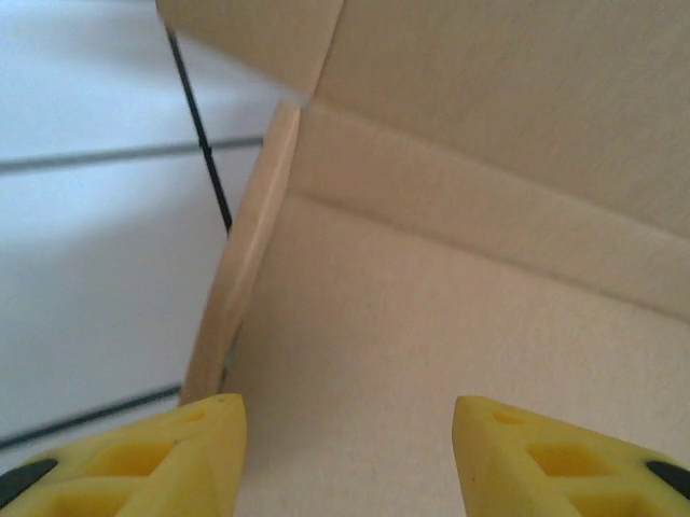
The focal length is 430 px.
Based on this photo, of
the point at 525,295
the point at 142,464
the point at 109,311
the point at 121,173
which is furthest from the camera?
the point at 525,295

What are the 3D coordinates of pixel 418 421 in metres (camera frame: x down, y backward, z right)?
(0.063, -0.166, 0.030)

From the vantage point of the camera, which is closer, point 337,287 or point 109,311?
point 109,311

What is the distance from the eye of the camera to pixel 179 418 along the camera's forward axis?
0.08 metres

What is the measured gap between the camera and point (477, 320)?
0.631ft

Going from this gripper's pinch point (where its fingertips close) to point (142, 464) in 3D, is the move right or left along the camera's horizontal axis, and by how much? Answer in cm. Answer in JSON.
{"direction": "left", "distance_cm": 3.6}

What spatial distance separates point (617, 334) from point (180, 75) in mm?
251

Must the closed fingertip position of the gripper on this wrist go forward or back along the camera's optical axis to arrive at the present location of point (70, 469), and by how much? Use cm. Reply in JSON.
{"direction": "back", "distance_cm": 3.1}

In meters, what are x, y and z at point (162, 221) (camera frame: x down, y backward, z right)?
(-0.016, -0.170, -0.072)

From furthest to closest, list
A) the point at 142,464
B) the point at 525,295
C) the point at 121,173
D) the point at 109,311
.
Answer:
the point at 525,295, the point at 121,173, the point at 109,311, the point at 142,464

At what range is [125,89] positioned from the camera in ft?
0.62

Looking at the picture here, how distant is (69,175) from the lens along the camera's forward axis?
0.546 feet

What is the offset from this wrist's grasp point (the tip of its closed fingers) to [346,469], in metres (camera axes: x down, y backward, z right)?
(0.040, -0.057, 0.000)

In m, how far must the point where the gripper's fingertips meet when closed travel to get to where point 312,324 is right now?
0.08

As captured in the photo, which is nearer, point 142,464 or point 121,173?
point 142,464

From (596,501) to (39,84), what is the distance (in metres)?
0.23

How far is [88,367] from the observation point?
0.14m

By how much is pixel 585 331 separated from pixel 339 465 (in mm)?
139

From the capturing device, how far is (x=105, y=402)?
0.453 ft

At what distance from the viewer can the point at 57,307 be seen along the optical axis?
0.14 meters

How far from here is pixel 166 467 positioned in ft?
0.20

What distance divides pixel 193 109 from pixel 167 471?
0.17 meters

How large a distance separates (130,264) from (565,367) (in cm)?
19.2

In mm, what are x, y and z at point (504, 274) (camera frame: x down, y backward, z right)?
(6, -207, 78)

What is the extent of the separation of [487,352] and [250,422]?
0.344 feet

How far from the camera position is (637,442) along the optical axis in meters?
0.19

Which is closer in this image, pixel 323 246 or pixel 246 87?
pixel 323 246
